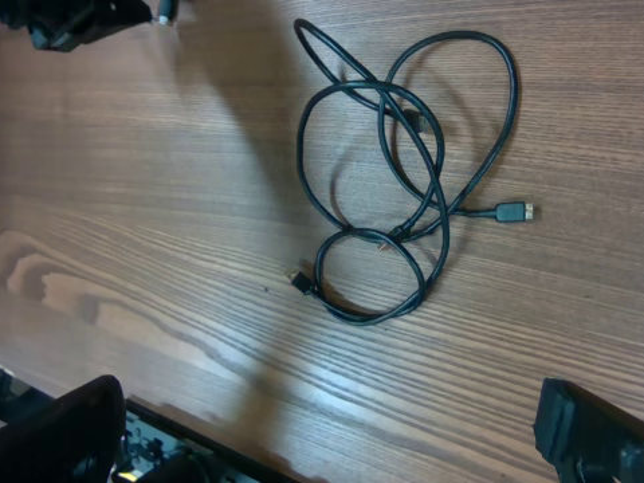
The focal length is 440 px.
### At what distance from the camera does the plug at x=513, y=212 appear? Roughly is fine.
13 inches

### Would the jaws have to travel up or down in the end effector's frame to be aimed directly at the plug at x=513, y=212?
down

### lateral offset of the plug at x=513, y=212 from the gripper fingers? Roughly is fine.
5 inches right

